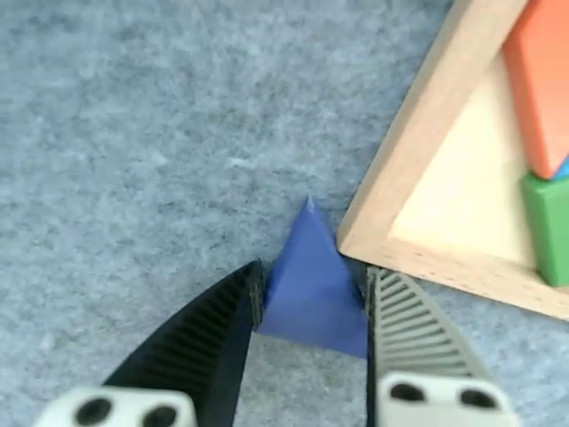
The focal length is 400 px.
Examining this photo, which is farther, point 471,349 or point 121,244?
point 121,244

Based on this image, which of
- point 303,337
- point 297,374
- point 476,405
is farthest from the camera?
point 297,374

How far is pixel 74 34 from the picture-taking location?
84 mm

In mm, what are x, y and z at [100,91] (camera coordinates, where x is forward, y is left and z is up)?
(91, 41, 28)

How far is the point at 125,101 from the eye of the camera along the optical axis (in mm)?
92

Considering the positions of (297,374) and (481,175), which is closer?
(481,175)

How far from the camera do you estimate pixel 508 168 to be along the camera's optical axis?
10.0cm

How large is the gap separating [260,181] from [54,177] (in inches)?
2.05

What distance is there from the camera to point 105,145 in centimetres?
9.7

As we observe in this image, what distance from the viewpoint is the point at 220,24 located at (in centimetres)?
8.3

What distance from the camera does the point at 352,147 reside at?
0.098m

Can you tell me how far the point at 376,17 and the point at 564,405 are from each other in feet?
0.538

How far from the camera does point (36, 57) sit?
8.7cm

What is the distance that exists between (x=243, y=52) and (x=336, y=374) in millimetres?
114

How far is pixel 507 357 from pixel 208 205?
0.380 ft

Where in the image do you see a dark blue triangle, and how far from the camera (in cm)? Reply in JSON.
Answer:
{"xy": [310, 310], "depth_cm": 11.9}

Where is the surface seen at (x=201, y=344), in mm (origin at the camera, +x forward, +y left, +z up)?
(93, 19, -30)

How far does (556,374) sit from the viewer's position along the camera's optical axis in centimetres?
14.6
